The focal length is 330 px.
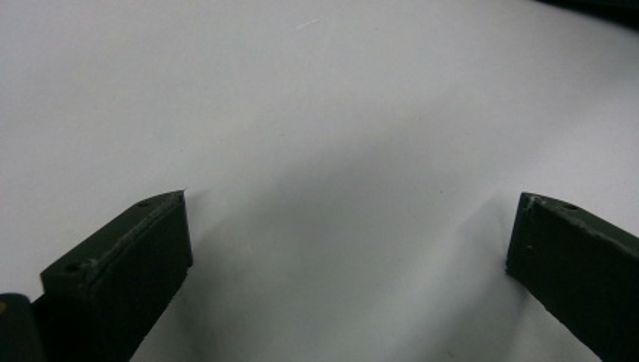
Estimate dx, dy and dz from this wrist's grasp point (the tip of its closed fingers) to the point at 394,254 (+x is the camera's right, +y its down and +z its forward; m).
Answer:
(0.014, 0.016, -0.009)

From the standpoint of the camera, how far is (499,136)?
0.399 ft

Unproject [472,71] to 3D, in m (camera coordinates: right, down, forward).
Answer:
(0.063, -0.045, 0.134)

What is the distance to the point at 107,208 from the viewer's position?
0.366ft

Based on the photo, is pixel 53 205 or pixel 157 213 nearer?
pixel 157 213

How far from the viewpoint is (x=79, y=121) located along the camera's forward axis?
126 mm

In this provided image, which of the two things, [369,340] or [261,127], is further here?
[261,127]

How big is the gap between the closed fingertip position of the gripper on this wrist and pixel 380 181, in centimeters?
1.4

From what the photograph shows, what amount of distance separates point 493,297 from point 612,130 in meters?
0.083

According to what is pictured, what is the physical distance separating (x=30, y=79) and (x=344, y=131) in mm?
132

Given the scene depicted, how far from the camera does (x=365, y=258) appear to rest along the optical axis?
104 millimetres

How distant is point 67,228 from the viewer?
0.109 metres

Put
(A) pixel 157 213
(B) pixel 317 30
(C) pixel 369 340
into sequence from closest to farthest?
(A) pixel 157 213 < (C) pixel 369 340 < (B) pixel 317 30

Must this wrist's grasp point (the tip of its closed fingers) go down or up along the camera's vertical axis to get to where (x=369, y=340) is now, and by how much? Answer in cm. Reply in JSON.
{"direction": "down", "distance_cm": 3.9}

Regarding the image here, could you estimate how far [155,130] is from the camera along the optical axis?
124mm

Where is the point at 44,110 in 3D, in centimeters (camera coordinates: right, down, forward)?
(-10.9, -2.8, 12.9)

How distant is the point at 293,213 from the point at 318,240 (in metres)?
0.013

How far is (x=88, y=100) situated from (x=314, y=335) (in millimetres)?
125

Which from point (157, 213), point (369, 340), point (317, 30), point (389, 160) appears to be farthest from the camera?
point (317, 30)

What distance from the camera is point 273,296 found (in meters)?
0.100

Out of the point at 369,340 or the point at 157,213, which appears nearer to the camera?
the point at 157,213

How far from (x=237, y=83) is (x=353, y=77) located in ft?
0.155

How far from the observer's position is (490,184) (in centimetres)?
11.4

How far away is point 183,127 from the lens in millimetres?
125

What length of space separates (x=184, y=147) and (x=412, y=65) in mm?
97

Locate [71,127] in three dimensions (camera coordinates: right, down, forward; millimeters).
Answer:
(-96, -21, 125)

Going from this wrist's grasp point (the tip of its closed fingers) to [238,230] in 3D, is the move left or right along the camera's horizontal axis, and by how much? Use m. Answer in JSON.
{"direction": "left", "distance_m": 0.036}
